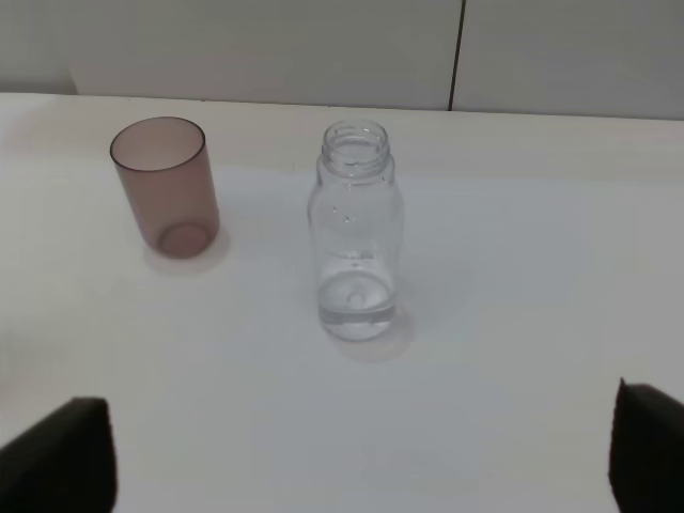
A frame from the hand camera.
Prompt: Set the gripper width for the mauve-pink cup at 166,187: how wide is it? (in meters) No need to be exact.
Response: 0.06

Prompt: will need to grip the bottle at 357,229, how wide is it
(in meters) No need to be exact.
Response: 0.06

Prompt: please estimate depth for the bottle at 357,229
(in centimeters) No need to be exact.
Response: 41

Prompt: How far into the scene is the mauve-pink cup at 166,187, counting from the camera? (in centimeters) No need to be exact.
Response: 47

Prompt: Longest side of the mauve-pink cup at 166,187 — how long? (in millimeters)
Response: 114

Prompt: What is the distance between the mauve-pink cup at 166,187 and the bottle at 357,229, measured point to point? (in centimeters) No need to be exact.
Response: 16

